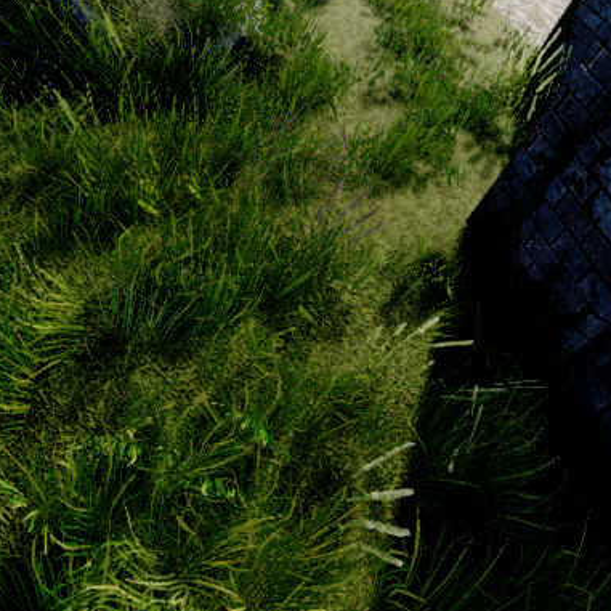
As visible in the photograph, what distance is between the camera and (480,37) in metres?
7.71

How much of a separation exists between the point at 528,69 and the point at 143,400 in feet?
23.2

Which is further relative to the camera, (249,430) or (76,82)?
(76,82)

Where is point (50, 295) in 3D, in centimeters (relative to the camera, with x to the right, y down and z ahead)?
(-142, -9, 315)

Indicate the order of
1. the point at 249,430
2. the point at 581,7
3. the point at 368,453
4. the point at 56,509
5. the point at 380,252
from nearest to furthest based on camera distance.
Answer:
the point at 56,509, the point at 249,430, the point at 368,453, the point at 380,252, the point at 581,7

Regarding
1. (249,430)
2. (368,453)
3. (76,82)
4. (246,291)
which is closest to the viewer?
(249,430)

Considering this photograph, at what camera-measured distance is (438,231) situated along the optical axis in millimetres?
4360

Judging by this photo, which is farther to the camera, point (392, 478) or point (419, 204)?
point (419, 204)

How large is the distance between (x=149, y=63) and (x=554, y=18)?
9878mm

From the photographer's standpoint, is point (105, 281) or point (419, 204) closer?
point (105, 281)

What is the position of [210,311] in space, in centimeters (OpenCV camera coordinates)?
(-55, 1, 325)

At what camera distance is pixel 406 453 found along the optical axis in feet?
10.3

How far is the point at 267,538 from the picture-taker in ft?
8.61

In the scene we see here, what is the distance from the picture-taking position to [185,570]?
2.55 meters

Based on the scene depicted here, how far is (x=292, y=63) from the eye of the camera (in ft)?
15.9

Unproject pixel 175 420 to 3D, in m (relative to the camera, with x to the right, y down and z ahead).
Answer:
(-0.60, 0.52, 2.66)

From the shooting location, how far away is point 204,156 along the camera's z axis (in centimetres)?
379

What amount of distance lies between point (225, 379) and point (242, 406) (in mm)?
188

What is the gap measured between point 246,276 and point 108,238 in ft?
2.96

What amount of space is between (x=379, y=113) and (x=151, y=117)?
2.41 metres

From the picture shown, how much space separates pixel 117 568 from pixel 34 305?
1.45 m

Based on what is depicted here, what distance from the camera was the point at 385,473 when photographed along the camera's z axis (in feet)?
9.95

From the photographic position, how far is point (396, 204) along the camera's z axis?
14.7 feet
